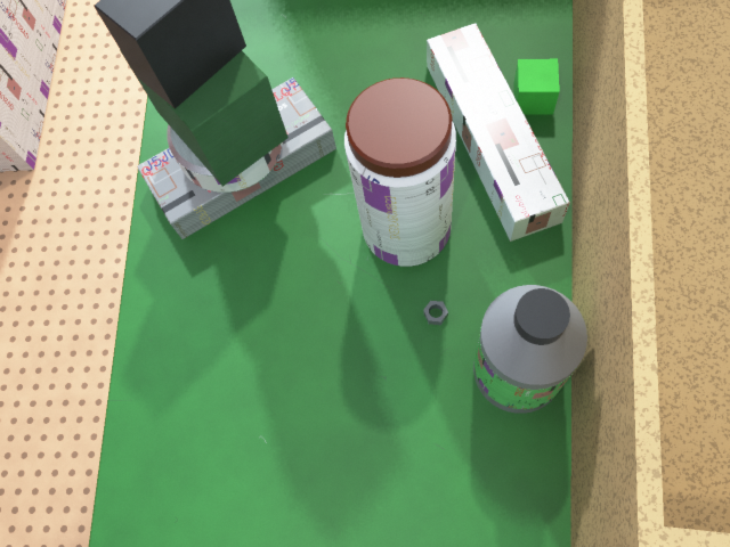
Input: Is the bottle @ <528, 348> farther from the camera than the block @ <536, 86>?
Output: no
Input: Estimate the distance from the camera to the box @ <496, 133>. Give it in millimeters. Leave out the unit.
Output: 560
Input: How much farther from the viewer is the spot at pixel <84, 411> than the spot at pixel <335, 264> (millimeters)? Leave out the unit.
Output: 861
Input: Is the spot at pixel <720, 145> or the spot at pixel <719, 492> the nearer one?
Output: spot at pixel <719, 492>
Input: From this vantage point, how far off is the spot at pixel <203, 288> (millimeters)? Leave out the unit.
Output: 573
